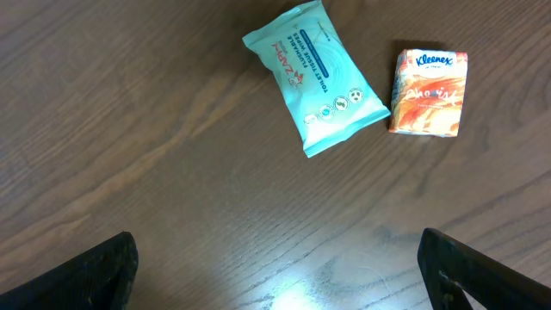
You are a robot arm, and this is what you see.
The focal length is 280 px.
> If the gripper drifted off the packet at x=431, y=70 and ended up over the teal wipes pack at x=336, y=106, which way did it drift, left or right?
left
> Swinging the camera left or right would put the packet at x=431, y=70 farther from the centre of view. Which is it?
left
